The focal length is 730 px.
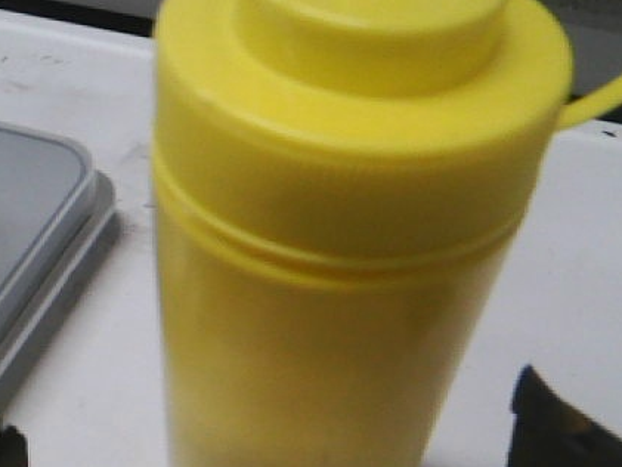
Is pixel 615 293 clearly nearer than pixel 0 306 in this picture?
No

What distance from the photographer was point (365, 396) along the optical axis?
12.6 centimetres

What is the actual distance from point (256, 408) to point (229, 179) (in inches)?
1.93

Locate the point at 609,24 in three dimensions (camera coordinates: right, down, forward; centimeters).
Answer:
(14.0, -9.8, 36.3)

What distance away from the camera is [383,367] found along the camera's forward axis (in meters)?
0.121

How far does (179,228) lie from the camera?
0.111m

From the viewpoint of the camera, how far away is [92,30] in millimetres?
424

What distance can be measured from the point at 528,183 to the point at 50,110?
0.306 m

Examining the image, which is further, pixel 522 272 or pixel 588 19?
pixel 588 19

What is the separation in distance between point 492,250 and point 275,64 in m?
0.045

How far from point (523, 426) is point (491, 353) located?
0.580 feet

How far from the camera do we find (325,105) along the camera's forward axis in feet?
0.315

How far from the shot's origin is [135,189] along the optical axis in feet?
1.079

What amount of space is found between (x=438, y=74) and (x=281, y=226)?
2.9cm

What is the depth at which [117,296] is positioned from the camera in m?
0.281

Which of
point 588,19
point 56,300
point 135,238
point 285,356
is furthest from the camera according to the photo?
point 588,19

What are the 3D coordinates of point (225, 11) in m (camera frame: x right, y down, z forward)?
(-0.013, -0.032, 0.107)

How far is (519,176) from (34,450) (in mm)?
188

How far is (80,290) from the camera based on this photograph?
280 millimetres

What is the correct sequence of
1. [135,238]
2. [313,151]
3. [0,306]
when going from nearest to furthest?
[313,151], [0,306], [135,238]

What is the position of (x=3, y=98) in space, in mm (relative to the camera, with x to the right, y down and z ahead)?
(-159, -70, 370)

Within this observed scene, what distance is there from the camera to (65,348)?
0.853ft

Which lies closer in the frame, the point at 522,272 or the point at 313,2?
the point at 313,2
